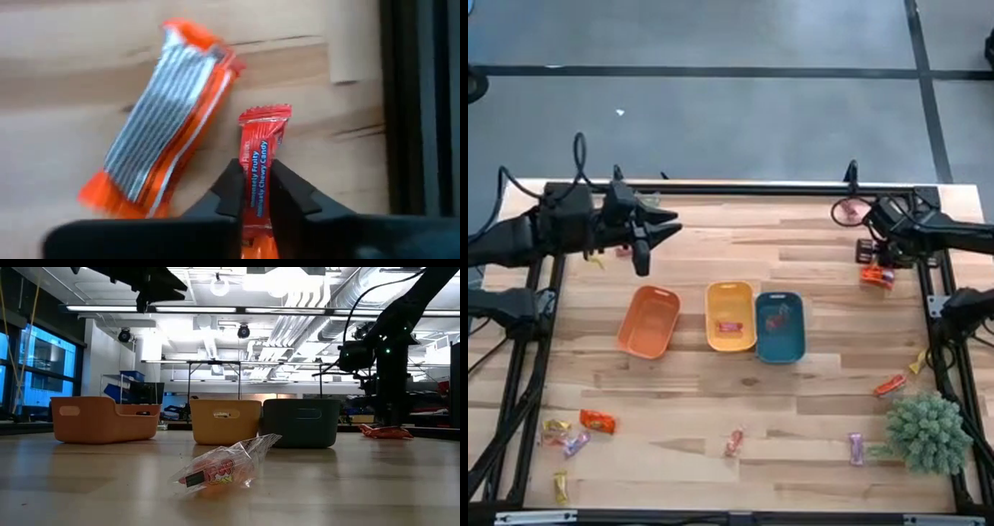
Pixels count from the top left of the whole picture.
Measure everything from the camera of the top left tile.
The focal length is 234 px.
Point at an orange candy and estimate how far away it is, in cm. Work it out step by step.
Pixel: (161, 122)
Opposite edges: (132, 110), (199, 143)
Apparent size = sqrt((199 - 132)^2 + (143 - 110)^2) = 75 px
True size: about 3.1 cm
Depth = focal length * true size / apparent size = 234 * 3.1 / 75 = 9.7 cm
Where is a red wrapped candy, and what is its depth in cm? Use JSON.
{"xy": [257, 162], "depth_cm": 9.5}
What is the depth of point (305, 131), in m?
0.123
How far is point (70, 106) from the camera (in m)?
0.112
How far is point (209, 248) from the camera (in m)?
0.036
